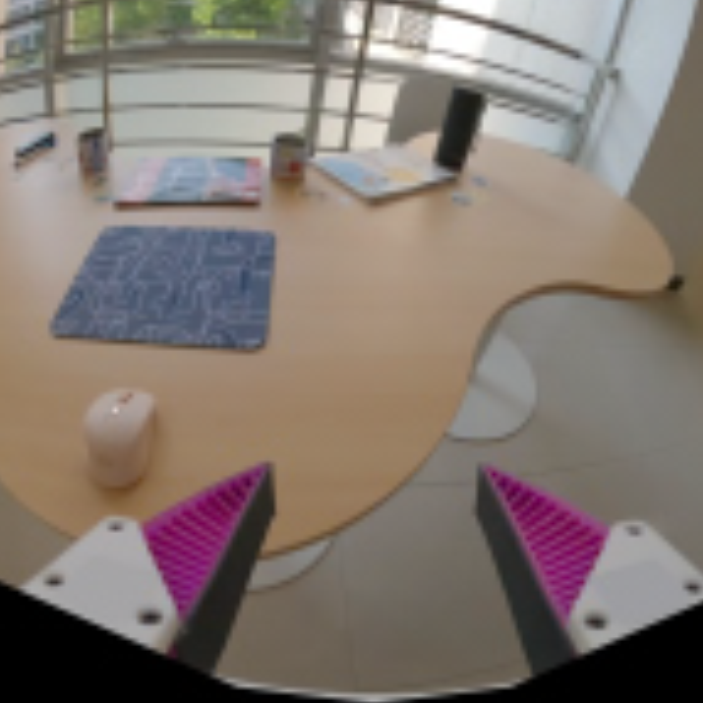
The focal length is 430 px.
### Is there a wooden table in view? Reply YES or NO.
YES.

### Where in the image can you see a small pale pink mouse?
120,430

